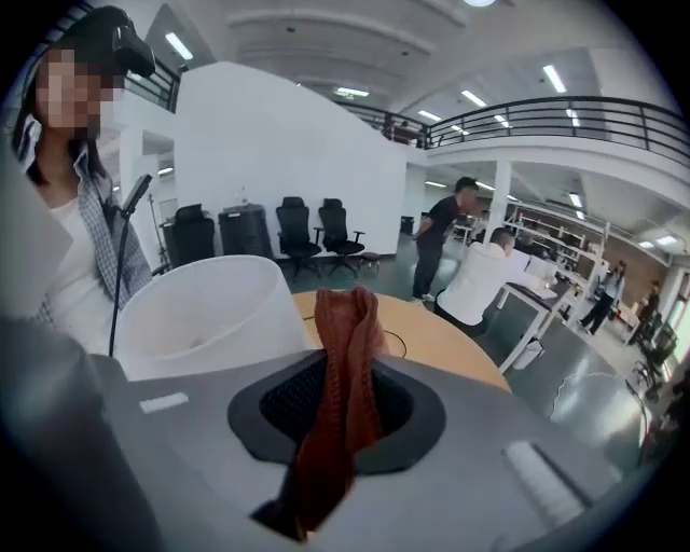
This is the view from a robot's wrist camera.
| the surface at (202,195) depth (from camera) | 1643 millimetres. |
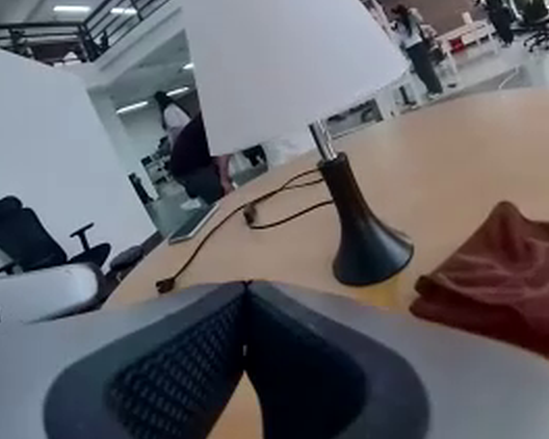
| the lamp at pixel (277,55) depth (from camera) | 195 millimetres. |
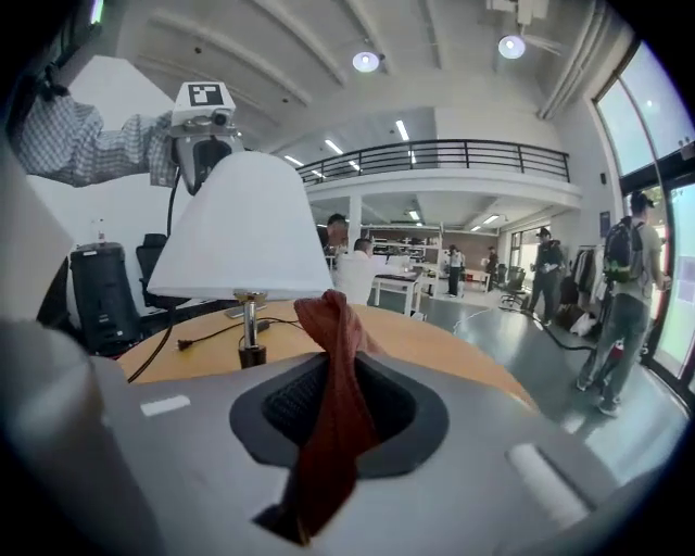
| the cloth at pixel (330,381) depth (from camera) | 97 millimetres. |
